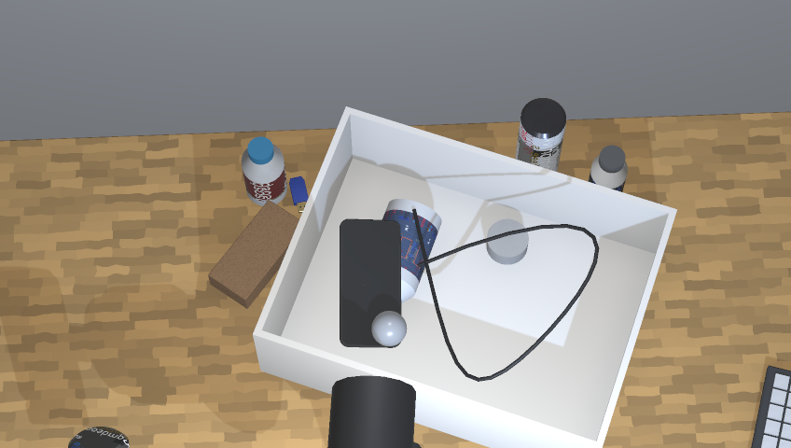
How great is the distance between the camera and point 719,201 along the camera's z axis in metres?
2.150

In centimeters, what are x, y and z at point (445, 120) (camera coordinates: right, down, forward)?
(8.3, -17.2, 296.1)

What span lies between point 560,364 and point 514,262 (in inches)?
5.37

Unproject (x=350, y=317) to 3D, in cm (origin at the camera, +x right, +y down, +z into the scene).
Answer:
(-5.1, 10.6, 200.9)

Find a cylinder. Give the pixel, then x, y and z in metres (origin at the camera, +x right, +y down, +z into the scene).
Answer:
[509,245], at (0.135, 0.025, 2.099)

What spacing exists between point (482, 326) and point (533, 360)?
7.2 cm

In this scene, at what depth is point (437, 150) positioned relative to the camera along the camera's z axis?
6.802 feet

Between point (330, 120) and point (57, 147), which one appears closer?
point (57, 147)

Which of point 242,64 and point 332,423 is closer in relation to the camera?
point 332,423

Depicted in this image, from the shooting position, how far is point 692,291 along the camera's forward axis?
2102 millimetres

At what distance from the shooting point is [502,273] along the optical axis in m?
2.109

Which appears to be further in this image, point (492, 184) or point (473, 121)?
point (473, 121)

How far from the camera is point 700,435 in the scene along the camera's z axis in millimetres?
2030

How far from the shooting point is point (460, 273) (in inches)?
83.06

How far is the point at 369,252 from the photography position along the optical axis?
6.650 feet

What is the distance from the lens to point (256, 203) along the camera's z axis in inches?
84.63

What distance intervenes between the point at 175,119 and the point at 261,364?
3.151 feet

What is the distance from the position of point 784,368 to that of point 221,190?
701mm
